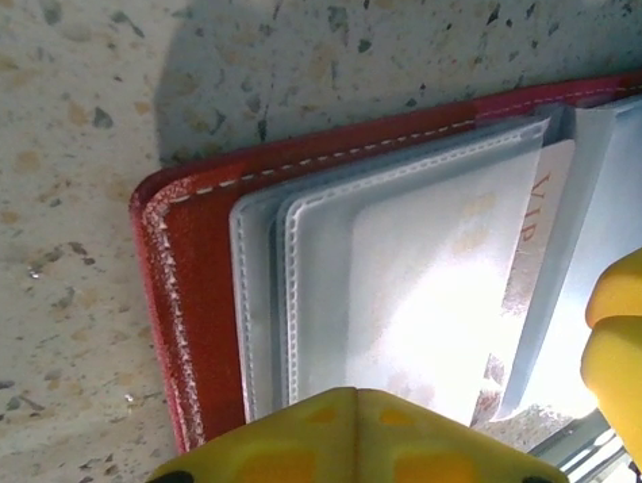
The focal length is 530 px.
**Please tell me whether point column 480, row 357 or point column 118, row 232 is farther from the camera.**
Point column 480, row 357

**Checking: how far is point column 19, row 418 from my camera right now? Roughly is fine.**
Approximately 8 centimetres

**What distance is point column 210, row 334 from the camera at? Roughly is fine.**
Approximately 8 centimetres

